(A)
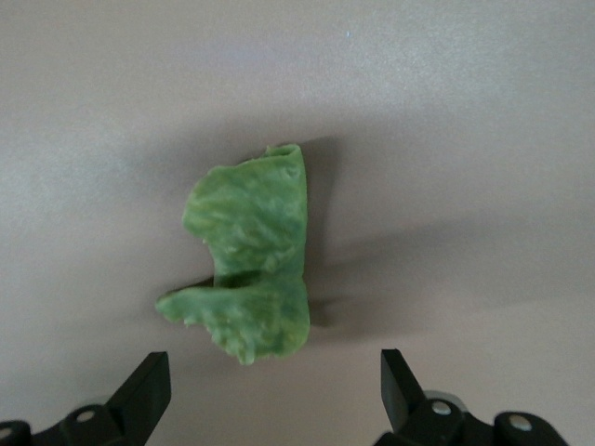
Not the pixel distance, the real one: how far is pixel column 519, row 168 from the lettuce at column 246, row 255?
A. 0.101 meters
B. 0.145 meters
B. 0.145 meters
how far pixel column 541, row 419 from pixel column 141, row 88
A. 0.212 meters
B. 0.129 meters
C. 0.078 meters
A. 0.212 meters
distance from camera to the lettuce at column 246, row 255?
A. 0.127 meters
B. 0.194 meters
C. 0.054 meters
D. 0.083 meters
B. 0.194 meters
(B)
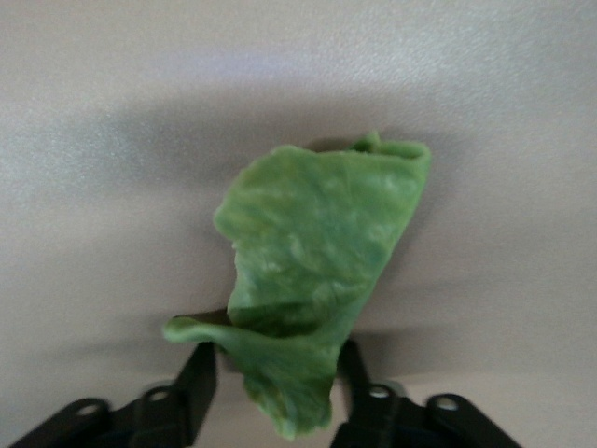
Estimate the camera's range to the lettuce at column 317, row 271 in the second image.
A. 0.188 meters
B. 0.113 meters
B. 0.113 meters
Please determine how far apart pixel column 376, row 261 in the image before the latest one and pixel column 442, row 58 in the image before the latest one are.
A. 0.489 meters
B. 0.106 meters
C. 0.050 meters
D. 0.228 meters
B. 0.106 meters
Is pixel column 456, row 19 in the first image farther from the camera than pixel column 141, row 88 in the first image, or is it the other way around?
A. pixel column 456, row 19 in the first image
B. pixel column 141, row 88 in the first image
B. pixel column 141, row 88 in the first image
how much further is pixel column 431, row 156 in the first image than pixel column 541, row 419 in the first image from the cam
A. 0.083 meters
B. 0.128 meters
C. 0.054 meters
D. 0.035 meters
A. 0.083 meters
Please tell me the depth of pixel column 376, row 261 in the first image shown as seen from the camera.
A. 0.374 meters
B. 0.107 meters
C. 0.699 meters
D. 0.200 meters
D. 0.200 meters
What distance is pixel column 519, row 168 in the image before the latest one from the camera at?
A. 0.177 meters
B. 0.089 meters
A. 0.177 meters
